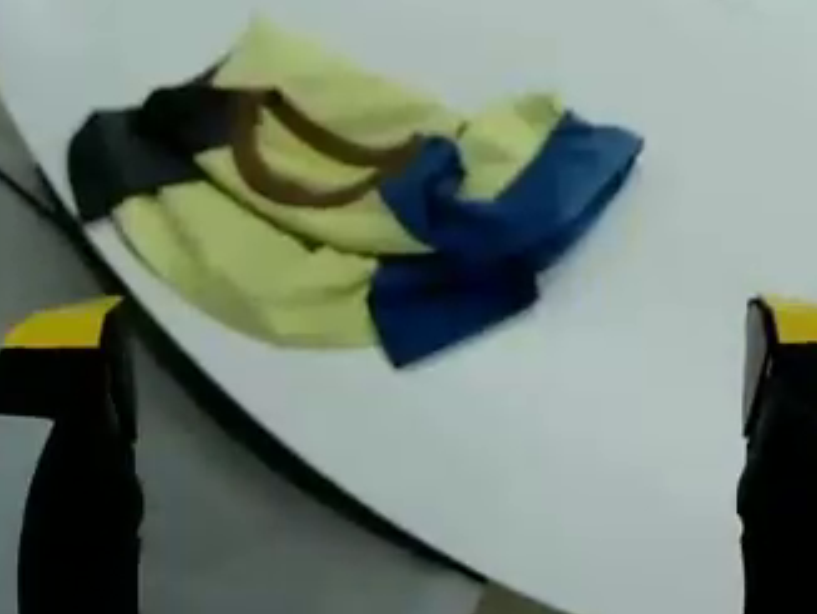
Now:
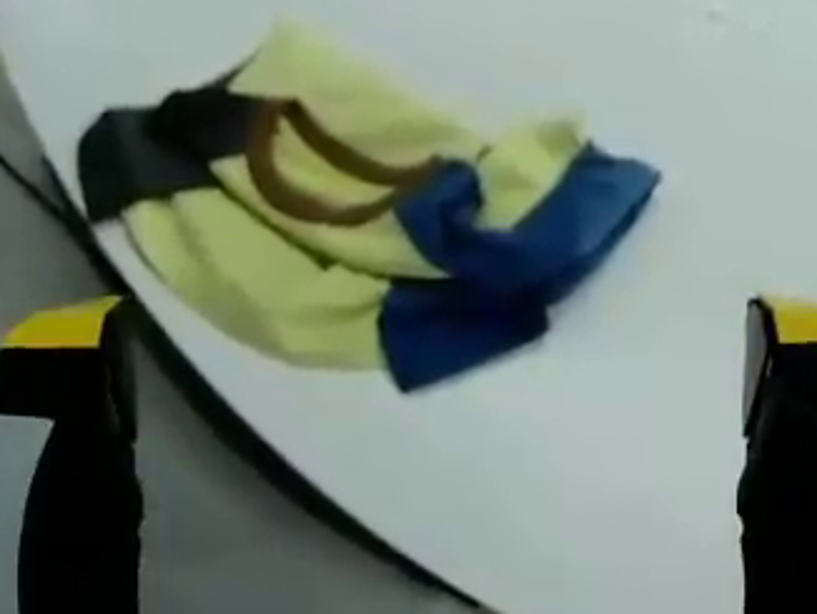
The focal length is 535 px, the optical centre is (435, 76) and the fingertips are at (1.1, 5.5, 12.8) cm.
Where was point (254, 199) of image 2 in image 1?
[240, 188]
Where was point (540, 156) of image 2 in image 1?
[519, 128]
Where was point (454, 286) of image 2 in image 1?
[440, 261]
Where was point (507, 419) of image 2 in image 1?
[500, 391]
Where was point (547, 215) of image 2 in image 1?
[528, 184]
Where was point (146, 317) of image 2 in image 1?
[140, 311]
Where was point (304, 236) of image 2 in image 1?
[291, 221]
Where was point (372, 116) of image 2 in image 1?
[351, 100]
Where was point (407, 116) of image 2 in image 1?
[385, 97]
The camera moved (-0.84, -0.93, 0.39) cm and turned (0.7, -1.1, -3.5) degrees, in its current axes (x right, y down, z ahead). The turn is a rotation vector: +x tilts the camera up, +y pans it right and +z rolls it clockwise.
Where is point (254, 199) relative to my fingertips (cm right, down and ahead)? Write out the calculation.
In image 1: (240, 188)
Lens distortion: small
Corrected for the turn = (240, 188) rotated by (-0.7, 1.1, 3.5) degrees = (244, 182)
Shift in y = 182 - 199 = -17 px
Pixels from centre = 182 - 76 = 106 px
Depth = (focal length * move down - pixels from centre * move ahead) / shift = (535 * (-0.93) - 106 * 0.39) / (-17) = (-497.55 - 41.34) / (-17) = -538.89 / (-17) = 31.7 cm
Right of the camera ≈ -11.4 cm
Down from the camera ≈ 7.7 cm
Offset = (right, down, depth) - fingertips = (-11.4, 7.7, 31.7) - (1.1, 5.5, 12.8) = (-12.5, 2.2, 18.9) cm
If I closed now, would that point be between the fingertips? no
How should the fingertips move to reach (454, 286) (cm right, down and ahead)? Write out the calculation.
In image 1: (440, 261)
Lens distortion: too large to triangulate
Estimated depth ≈ 25.6 cm
Right of the camera ≈ 1.0 cm
Down from the camera ≈ 10.7 cm
Offset = (right, down, depth) - fingertips = (1.0, 10.7, 25.6) - (1.1, 5.5, 12.8) = (-0.1, 5.2, 12.8) cm
If I closed now, would that point be between the fingertips? no
